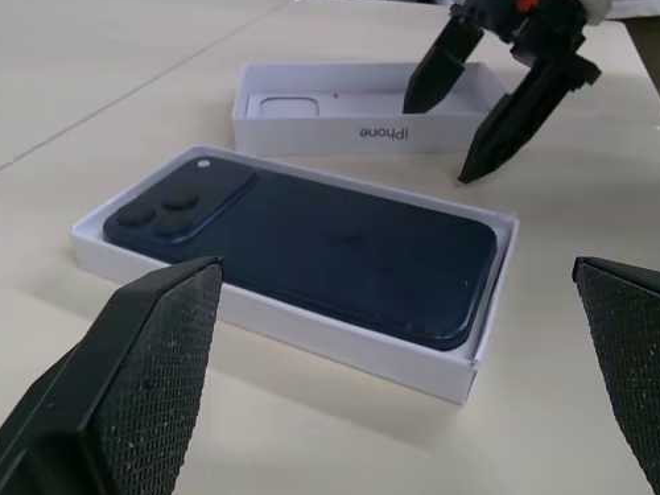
Camera-to-spot at pixel x=452, y=21 range?
[1] 297 millimeters
[2] 629 millimeters
[3] 1332 millimeters
[4] 141 millimeters
[1] 297 millimeters
Going by depth from the camera, is the spot at pixel x=75, y=130 the nearer one relative to the spot at pixel x=280, y=314?
[1] Yes
[2] No
[2] No
Out of the spot at pixel x=95, y=140 and the spot at pixel x=231, y=341, which one is the farther away?
[1] the spot at pixel x=95, y=140
[2] the spot at pixel x=231, y=341
[1] the spot at pixel x=95, y=140
The spot at pixel x=95, y=140 is how far from the spot at pixel x=411, y=90?
[1] 207 millimeters
[2] 123 millimeters
[1] 207 millimeters
distance camera the spot at pixel x=655, y=160
[1] 326 millimeters
[2] 645 millimeters
[1] 326 millimeters
Estimate depth: the spot at pixel x=411, y=90.
[1] 319 millimeters
[2] 615 millimeters
[1] 319 millimeters
Distance from the spot at pixel x=231, y=341 to the spot at pixel x=75, y=130?
[1] 231 millimeters
[2] 144 millimeters
[3] 371 millimeters
[1] 231 millimeters
So how far is the spot at pixel x=655, y=160 from the spot at pixel x=452, y=21?
[1] 163 millimeters
[2] 84 millimeters
[1] 163 millimeters
